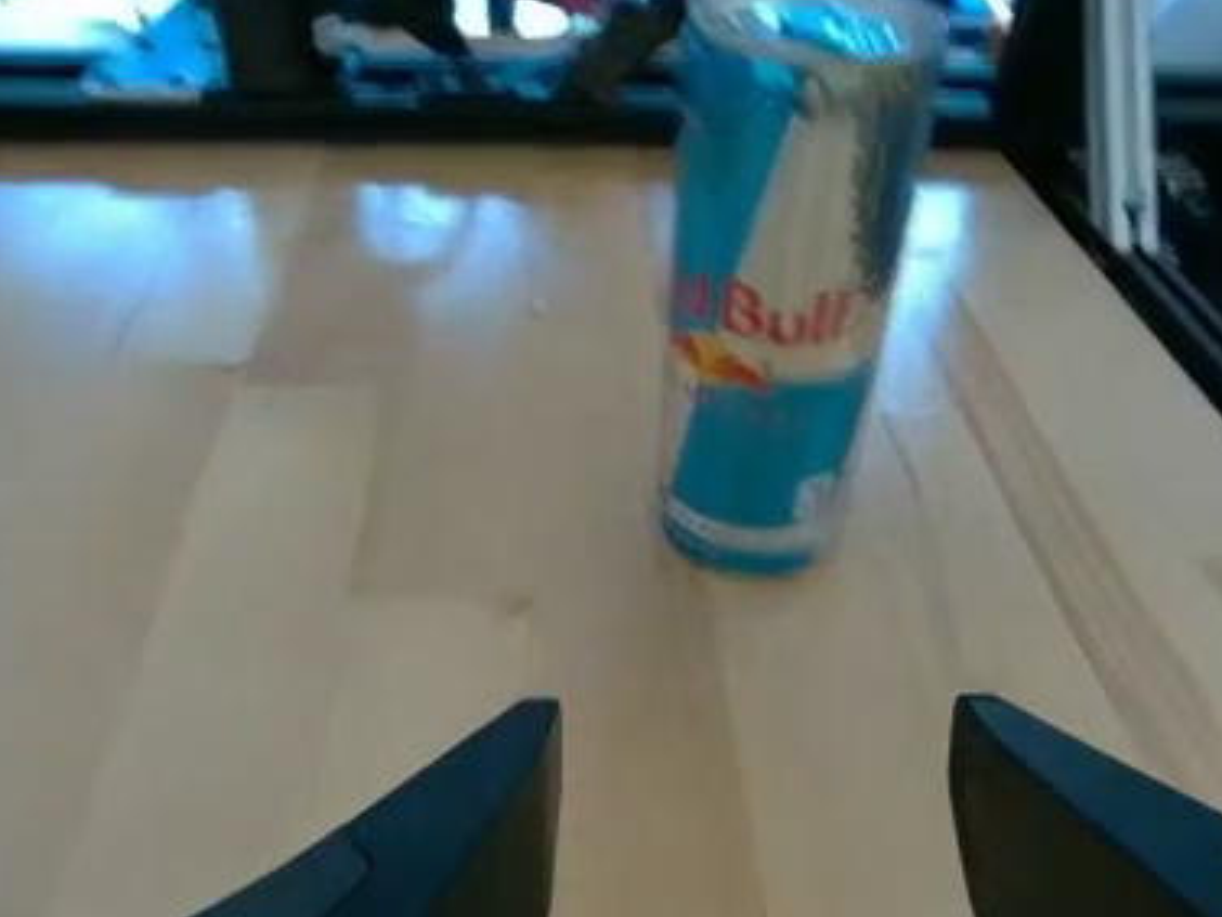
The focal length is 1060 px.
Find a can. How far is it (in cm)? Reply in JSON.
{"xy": [814, 53], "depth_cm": 19.9}
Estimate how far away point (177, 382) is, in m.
0.34
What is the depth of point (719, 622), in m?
0.27
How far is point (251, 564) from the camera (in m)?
0.28
